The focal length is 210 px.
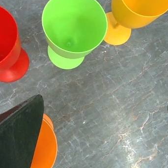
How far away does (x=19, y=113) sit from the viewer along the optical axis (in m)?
0.114

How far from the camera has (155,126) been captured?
1.464 ft

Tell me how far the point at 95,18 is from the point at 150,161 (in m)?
0.316

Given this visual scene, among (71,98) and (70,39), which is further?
(71,98)

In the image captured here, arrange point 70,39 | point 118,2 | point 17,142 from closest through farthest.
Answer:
point 17,142 < point 118,2 < point 70,39

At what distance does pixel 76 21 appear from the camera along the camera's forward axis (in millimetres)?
343

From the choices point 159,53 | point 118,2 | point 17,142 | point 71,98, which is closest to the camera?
point 17,142

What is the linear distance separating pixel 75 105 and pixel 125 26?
0.182m

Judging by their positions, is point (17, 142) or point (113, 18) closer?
point (17, 142)

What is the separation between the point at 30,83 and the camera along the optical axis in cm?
41.9

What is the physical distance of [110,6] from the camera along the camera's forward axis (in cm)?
45.5

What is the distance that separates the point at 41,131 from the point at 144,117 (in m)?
0.254

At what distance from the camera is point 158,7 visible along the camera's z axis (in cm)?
32.1

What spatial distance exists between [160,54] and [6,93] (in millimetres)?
328

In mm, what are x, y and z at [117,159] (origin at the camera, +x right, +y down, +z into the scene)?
(69, 153, 430)

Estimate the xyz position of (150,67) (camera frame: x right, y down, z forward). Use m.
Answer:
(0.147, -0.036, 0.456)

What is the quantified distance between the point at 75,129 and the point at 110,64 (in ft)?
0.494

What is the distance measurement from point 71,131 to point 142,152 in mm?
155

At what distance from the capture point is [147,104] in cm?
44.8

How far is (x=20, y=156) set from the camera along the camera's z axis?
115mm

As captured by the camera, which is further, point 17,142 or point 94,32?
point 94,32

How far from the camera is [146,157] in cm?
43.8

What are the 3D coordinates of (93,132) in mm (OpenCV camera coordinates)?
(19, 97, 428)
